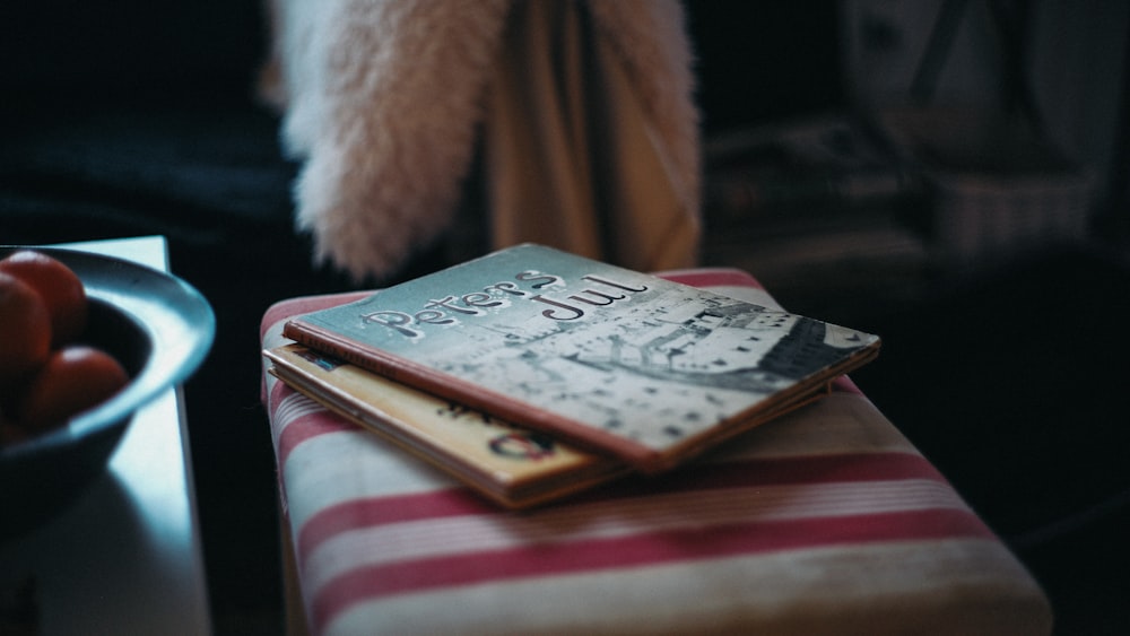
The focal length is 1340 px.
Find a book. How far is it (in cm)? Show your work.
Location: (590, 353)
Edge pixels: (287, 321), (866, 362)
Apparent size = √((866 - 287)² + (362 - 321)²) = 580 px
Physical size ≈ 30.9 cm
Depth = focal length × physical size / apparent size = 1340 × 30.9 / 580 = 71.4 cm
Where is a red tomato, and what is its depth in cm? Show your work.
Location: (68, 386)
Edge pixels: (15, 418), (114, 359)
Apparent size = √((114 - 15)² + (418 - 359)²) = 115 px
Physical size ≈ 5.3 cm
Depth = focal length × physical size / apparent size = 1340 × 5.3 / 115 = 61.8 cm
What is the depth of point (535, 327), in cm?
74.0
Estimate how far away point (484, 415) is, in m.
0.672
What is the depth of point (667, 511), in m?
0.638
